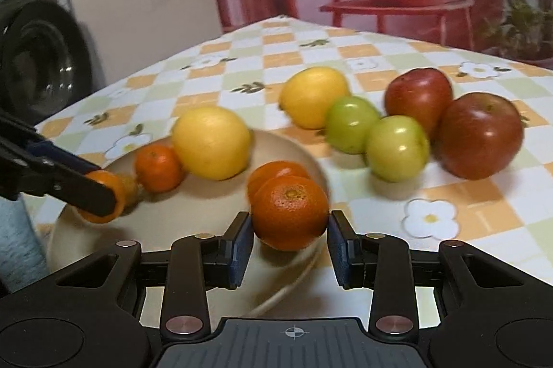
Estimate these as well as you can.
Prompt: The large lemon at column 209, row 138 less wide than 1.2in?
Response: no

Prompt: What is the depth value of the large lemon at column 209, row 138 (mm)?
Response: 248mm

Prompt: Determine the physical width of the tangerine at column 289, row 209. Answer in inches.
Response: 1.2in

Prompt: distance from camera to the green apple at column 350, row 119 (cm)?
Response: 27.0cm

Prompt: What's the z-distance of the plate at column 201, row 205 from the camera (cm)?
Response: 25.1cm

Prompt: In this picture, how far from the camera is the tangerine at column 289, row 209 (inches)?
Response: 5.3in

